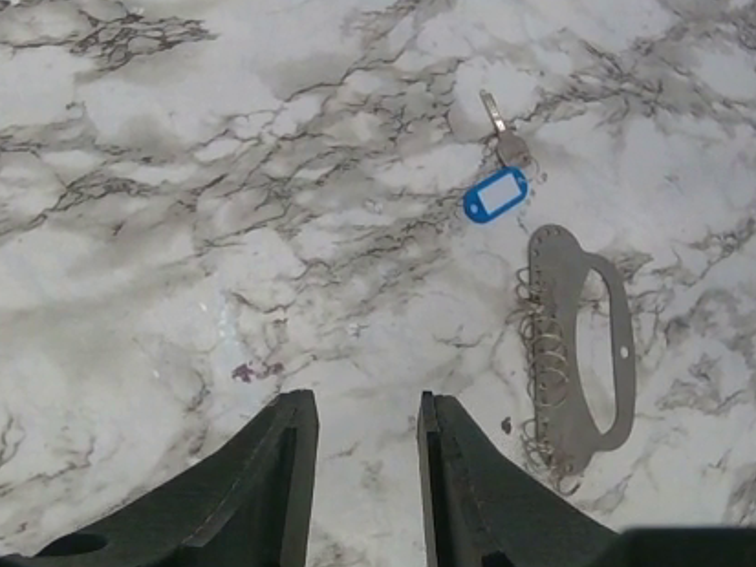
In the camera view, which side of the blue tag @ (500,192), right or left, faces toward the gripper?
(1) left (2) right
(1) left
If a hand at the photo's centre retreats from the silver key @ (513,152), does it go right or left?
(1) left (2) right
(1) left
